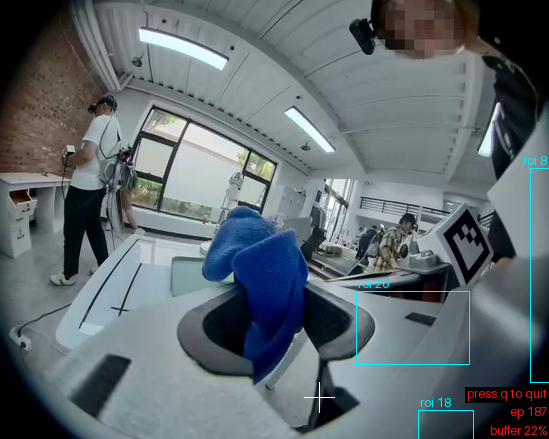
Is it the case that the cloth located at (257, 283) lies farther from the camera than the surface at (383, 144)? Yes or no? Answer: No
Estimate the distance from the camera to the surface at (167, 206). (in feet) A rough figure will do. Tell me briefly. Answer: 8 feet, roughly.
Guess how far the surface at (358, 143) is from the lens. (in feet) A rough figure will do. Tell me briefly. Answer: Estimated at 7 feet.
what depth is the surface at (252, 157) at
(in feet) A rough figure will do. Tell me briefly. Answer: Roughly 11 feet from the viewpoint.
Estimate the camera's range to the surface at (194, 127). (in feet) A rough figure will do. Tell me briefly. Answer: Roughly 8 feet from the viewpoint.
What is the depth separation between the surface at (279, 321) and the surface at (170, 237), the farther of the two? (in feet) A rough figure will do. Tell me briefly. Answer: Close to 7 feet.
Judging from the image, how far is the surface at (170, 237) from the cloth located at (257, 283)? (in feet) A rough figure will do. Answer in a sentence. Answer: It's about 10 feet.
